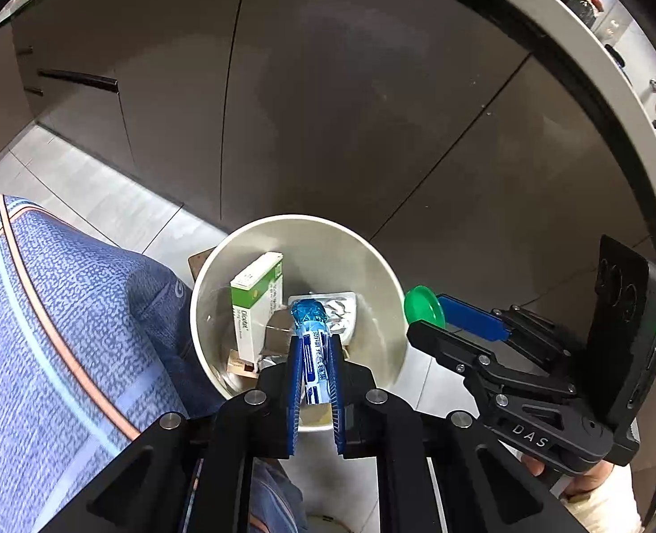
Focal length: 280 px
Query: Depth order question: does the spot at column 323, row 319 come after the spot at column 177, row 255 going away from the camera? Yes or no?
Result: No
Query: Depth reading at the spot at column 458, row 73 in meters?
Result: 0.222 meters, roughly.
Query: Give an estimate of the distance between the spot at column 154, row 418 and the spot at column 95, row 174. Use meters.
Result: About 1.036 meters, straight-line.
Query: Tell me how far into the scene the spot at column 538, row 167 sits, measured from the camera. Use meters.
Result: That's 0.254 meters.
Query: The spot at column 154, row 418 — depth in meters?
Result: Somewhere near 0.081 meters.
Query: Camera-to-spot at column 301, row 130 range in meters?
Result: Depth: 0.375 meters.
